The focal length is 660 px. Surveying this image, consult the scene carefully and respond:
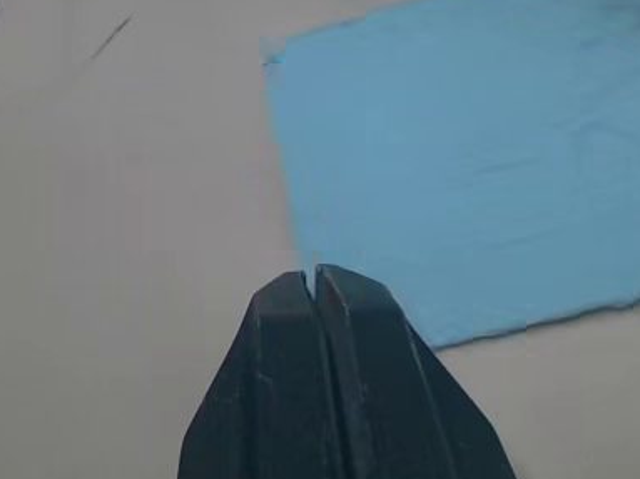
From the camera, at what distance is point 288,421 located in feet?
0.213

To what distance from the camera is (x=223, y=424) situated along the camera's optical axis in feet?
0.217

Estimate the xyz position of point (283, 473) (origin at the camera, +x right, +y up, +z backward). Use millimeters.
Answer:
(-3, -22, -61)

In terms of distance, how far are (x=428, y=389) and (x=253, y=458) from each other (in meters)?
0.020

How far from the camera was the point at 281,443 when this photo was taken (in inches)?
2.49

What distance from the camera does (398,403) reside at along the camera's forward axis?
67 millimetres

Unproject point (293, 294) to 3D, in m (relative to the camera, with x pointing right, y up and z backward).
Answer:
(-0.004, -0.007, -0.086)

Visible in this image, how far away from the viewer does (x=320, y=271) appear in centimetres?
9.3

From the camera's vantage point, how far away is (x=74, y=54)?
21.9cm

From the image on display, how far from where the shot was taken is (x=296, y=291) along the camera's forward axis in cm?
8.6

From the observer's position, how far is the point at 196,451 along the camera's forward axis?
6.5cm

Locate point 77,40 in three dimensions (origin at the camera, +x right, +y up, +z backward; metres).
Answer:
(-0.086, 0.070, -0.222)

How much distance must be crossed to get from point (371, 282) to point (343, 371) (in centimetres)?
2.1

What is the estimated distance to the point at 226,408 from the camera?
0.224 feet
